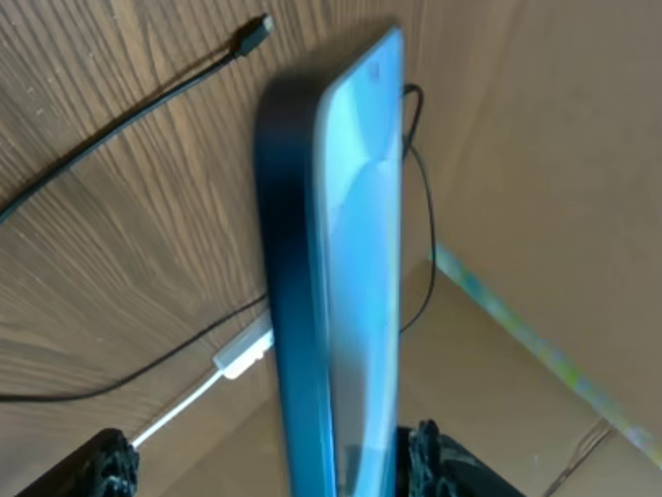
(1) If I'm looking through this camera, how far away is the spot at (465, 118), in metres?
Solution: The distance from the camera to the spot at (465, 118) is 0.680 metres.
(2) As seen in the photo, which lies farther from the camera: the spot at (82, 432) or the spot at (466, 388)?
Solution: Looking at the spot at (82, 432) and the spot at (466, 388), the one further back is the spot at (466, 388).
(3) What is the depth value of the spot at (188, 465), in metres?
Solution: The picture puts the spot at (188, 465) at a depth of 0.901 metres.
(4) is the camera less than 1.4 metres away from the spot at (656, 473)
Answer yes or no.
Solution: yes
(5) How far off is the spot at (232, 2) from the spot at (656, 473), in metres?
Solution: Straight-line distance, the spot at (656, 473) to the spot at (232, 2): 1.045 metres.
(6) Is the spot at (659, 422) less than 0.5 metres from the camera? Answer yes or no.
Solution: no
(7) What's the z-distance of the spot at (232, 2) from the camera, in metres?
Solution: The distance between the lens and the spot at (232, 2) is 0.283 metres.
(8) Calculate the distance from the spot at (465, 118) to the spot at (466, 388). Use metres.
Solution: The distance separating the spot at (465, 118) and the spot at (466, 388) is roughly 0.546 metres.
